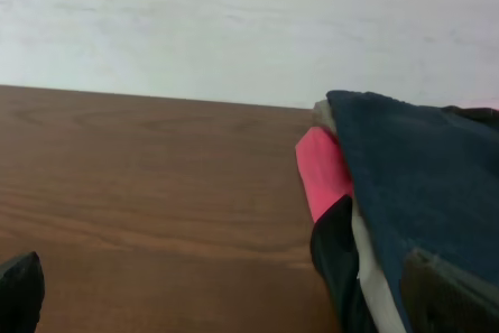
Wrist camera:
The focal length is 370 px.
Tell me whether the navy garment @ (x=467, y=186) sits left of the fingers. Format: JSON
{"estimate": false}
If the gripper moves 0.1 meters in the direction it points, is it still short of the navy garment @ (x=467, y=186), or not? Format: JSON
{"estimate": true}
